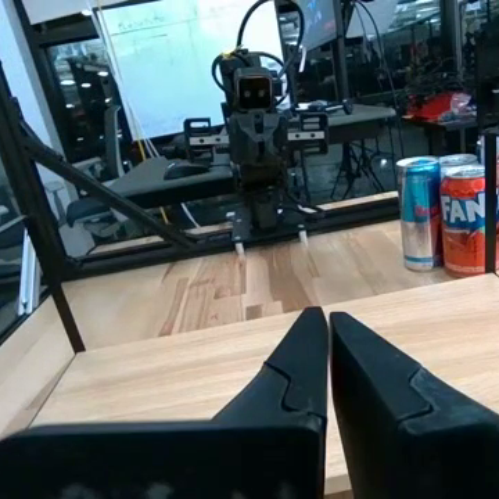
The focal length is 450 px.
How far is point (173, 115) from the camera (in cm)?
311.0
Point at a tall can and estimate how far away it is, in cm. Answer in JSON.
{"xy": [416, 168], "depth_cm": 53.6}
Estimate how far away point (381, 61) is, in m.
3.260
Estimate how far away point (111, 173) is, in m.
3.011
